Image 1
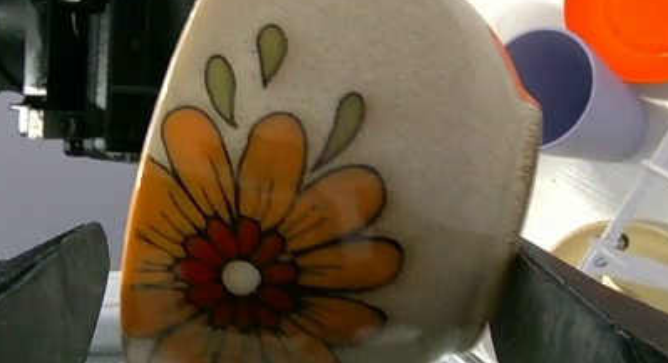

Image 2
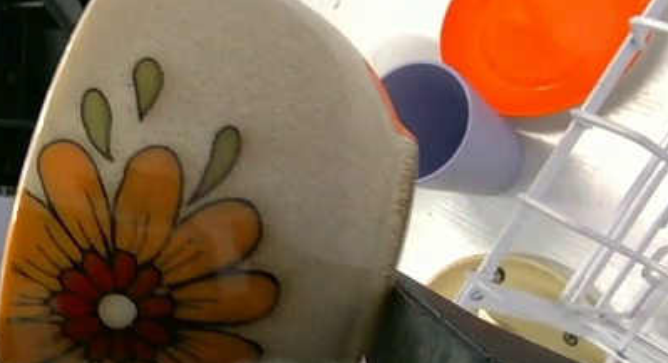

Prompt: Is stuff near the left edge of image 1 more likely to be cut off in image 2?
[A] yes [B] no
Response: [A] yes

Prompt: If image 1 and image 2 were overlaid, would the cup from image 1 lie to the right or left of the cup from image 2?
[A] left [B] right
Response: [B] right

